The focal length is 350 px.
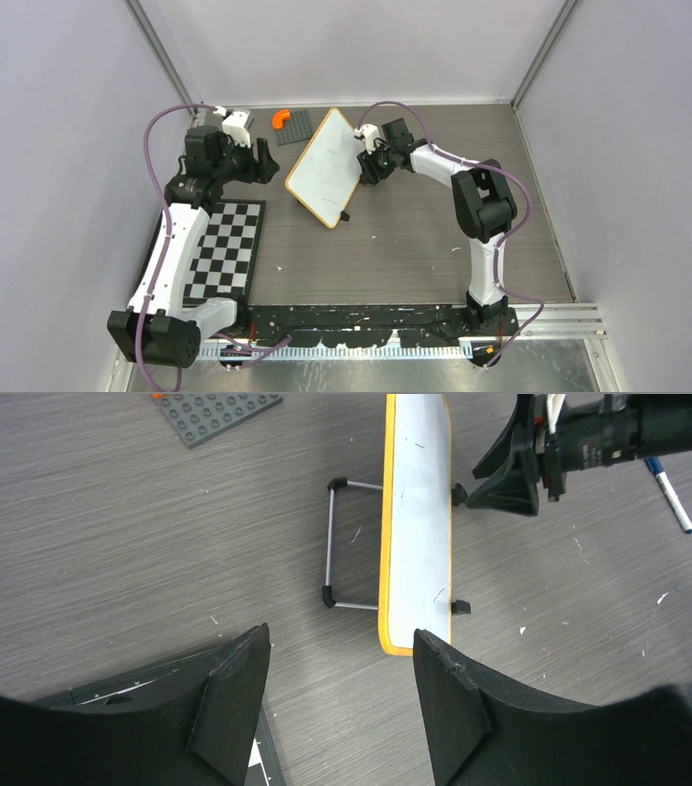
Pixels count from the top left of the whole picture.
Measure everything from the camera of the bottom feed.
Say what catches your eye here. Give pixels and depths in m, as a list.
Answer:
- marker (670, 494): 0.517 m

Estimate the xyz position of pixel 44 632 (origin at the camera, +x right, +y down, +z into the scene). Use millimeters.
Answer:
(-296, 40, 342)

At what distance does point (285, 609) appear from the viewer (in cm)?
39.1

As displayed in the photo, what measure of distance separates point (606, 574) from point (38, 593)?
2.227 feet

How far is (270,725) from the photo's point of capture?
1.209 ft

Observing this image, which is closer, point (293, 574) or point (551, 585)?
point (293, 574)

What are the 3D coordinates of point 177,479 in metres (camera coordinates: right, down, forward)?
(-0.187, -0.126, 0.391)

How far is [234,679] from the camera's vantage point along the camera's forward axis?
103mm

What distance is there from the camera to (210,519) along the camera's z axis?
39.1 cm

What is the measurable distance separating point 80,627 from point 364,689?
30.0 cm

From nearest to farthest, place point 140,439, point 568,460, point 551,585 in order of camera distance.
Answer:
point 568,460
point 140,439
point 551,585

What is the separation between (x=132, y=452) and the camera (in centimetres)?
38.6

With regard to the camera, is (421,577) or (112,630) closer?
(421,577)

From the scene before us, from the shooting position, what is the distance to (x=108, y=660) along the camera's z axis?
1.147 feet

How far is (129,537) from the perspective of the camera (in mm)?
371

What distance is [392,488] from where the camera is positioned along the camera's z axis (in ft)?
0.811

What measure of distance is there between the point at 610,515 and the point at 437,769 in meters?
0.548

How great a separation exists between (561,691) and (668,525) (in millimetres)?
315
